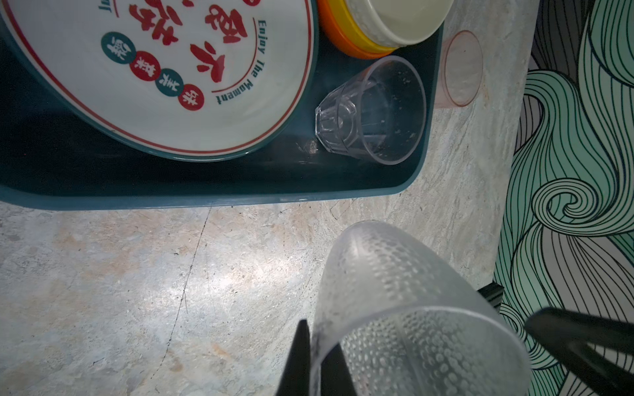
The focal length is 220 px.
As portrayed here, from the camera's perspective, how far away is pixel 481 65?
0.263 m

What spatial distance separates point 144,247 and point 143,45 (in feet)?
0.507

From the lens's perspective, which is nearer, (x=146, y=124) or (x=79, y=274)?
(x=146, y=124)

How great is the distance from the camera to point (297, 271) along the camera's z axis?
28.6cm

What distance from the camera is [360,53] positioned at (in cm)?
21.0

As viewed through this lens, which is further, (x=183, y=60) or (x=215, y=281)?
(x=215, y=281)

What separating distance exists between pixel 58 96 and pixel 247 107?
4.49 inches

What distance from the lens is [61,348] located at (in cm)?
18.9

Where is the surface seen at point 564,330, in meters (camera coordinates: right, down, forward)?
(0.097, 0.045, 0.085)

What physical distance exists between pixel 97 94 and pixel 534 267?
0.821 metres

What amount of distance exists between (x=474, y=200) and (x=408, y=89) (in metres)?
0.356

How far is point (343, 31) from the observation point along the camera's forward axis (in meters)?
0.193

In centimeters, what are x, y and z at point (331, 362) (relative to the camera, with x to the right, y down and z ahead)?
(0.6, 4.6, 6.9)

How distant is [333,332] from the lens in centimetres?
6.9

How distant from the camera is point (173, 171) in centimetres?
18.9

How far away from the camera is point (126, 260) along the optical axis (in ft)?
0.656

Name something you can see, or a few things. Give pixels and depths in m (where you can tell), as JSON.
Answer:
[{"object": "pinkish glass", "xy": [461, 68]}, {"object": "dark teal plastic bin", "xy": [240, 197], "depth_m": 0.165}, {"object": "frosted dimpled glass", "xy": [411, 301]}]

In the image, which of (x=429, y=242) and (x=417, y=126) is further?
(x=429, y=242)
